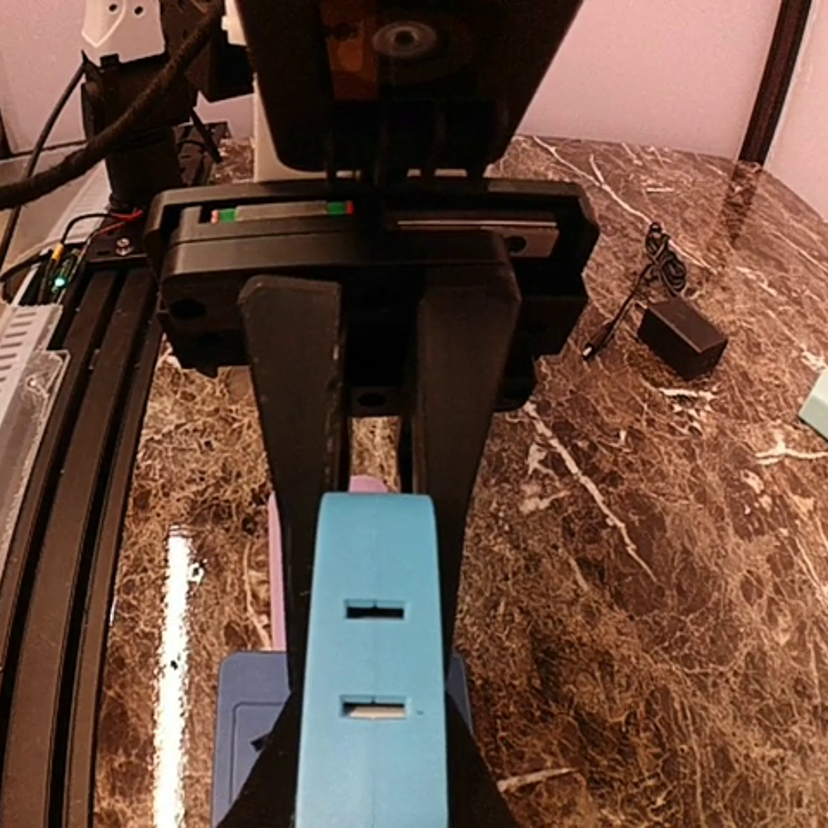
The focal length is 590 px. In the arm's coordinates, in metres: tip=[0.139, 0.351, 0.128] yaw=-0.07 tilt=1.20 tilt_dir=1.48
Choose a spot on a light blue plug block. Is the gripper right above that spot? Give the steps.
Light blue plug block: at (375, 682)
Going straight down, the gripper lands at: (370, 716)
Offset right in the picture ≈ -0.001 m
Offset up in the picture ≈ -0.005 m, after correcting for the viewing angle (in raw pixels, the point is above the landing spot)
Picture right, in the arm's axes = (cos(yaw), sin(yaw)) = (cos(-0.07), sin(-0.07)) = (0.998, -0.070)
Picture up, in the arm's axes = (-sin(yaw), cos(yaw)) = (0.070, 0.998)
Move = offset right × picture right + offset up × picture up = -0.001 × (0.998, -0.070) + (-0.005) × (0.070, 0.998) = (-0.001, -0.005) m
Goal = tip + move = (0.139, 0.351) + (-0.001, -0.005) = (0.138, 0.346) m
Length of the move = √((-0.001)² + (-0.005)²) = 0.005 m
Lined up (within 0.02 m)? 0.005 < 0.02, so yes
